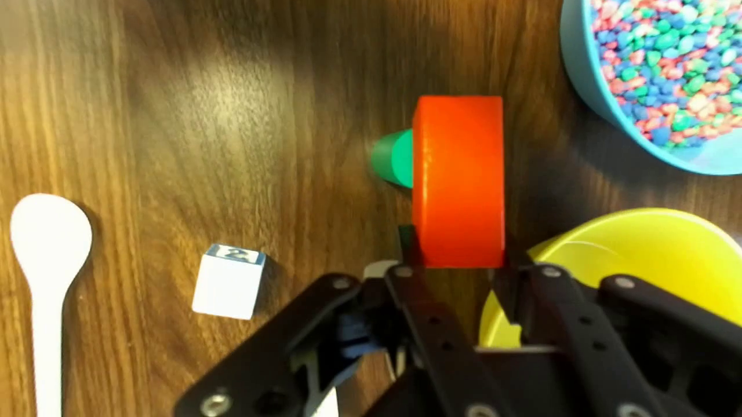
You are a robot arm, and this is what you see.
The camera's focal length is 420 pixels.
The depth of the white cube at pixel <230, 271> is 0.221 m.
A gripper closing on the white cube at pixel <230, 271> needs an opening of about 0.031 m.
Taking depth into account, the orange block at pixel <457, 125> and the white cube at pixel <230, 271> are 0.141 m apart.
